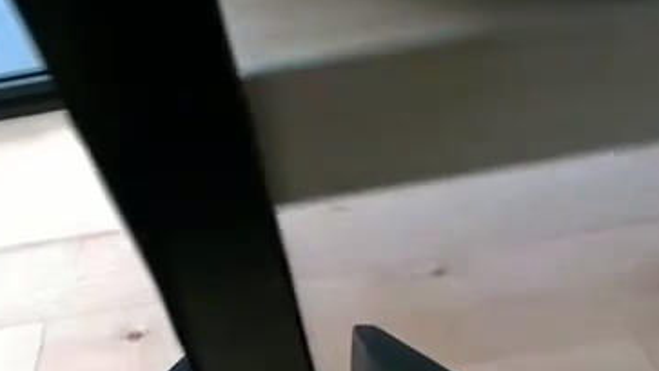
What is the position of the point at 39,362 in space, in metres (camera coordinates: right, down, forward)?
(-0.103, 0.062, 0.191)

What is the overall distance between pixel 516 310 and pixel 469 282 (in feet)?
0.060

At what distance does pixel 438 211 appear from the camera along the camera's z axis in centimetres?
24.7

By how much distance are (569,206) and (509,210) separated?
23 millimetres

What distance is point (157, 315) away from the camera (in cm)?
20.8

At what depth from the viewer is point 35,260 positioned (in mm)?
232

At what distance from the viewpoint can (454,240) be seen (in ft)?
0.766

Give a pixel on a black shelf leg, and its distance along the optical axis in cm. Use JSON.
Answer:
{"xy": [182, 237], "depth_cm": 4.7}

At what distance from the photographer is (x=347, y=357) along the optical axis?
0.192 m

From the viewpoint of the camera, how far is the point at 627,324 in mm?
201

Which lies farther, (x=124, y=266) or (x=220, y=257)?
(x=124, y=266)

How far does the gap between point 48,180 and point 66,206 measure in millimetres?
28

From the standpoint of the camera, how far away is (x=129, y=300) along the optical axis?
0.701 ft

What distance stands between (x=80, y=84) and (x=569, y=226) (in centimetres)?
22.7

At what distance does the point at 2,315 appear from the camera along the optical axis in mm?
209

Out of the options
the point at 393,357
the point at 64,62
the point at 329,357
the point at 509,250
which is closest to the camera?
the point at 64,62

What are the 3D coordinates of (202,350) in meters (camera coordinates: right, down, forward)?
(-0.012, 0.016, 0.053)

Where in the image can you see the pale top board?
[527, 91]

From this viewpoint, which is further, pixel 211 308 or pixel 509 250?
pixel 509 250
